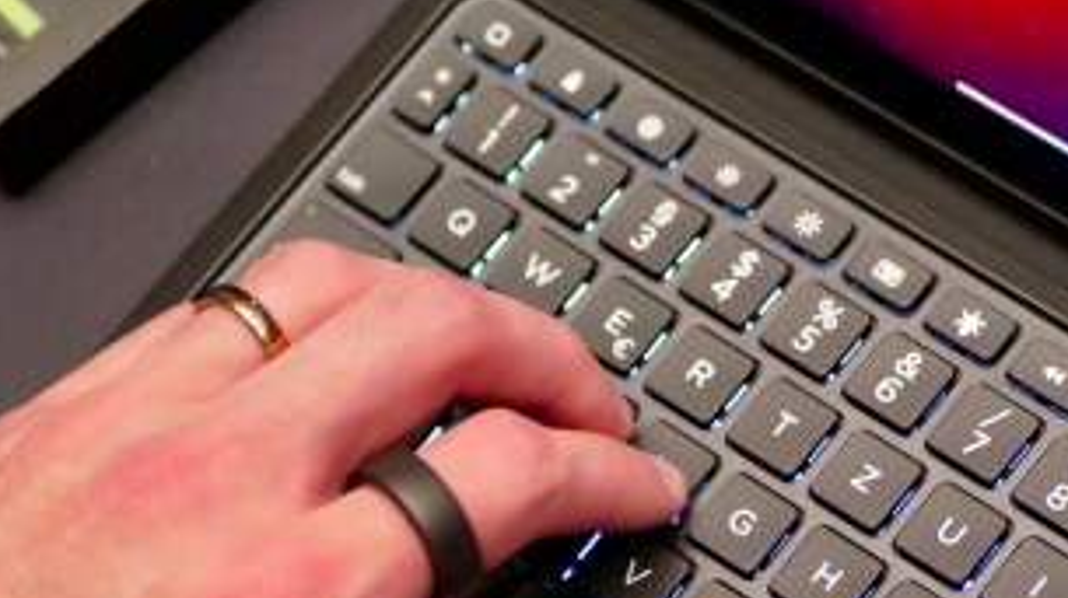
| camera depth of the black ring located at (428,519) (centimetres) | 63.7 |
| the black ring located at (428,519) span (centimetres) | 2.6 |
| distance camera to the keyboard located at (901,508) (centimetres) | 65.3 |
